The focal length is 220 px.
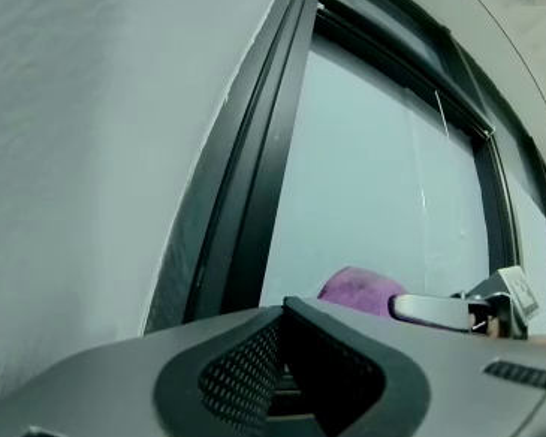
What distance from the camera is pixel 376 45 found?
0.46m

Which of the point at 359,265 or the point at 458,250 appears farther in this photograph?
the point at 458,250

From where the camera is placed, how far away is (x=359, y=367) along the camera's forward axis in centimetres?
6.6

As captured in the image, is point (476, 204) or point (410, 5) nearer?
point (476, 204)

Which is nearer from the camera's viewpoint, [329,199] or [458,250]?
[329,199]

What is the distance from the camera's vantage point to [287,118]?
280mm

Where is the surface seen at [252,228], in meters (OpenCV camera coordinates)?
(-0.022, 0.011, 0.240)

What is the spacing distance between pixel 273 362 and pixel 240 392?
0.087 feet

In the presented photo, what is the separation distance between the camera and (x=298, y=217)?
347 millimetres

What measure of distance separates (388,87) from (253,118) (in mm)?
512

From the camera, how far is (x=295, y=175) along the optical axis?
1.189 feet

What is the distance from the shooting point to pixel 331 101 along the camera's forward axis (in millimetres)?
437

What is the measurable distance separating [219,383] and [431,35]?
5.986 feet

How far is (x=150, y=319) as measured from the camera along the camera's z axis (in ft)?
0.57

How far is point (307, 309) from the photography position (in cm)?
10.0

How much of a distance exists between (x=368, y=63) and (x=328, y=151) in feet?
1.23

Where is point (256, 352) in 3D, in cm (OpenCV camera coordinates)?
(-0.7, 5.6, 8.8)

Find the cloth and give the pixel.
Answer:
(359, 289)
